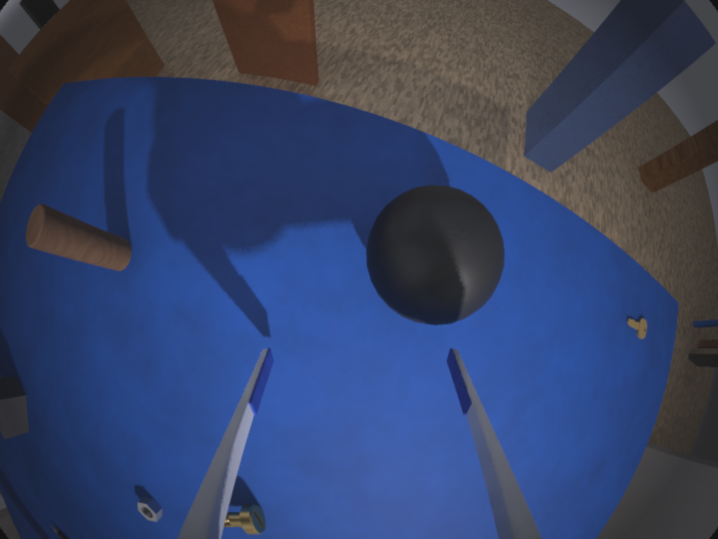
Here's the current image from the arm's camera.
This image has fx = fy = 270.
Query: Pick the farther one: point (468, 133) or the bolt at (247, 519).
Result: point (468, 133)
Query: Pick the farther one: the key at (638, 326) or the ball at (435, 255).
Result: key
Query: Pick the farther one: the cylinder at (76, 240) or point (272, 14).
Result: point (272, 14)
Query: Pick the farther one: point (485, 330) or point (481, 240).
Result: point (485, 330)
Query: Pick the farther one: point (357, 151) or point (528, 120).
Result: point (528, 120)
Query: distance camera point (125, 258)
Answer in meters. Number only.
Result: 0.144
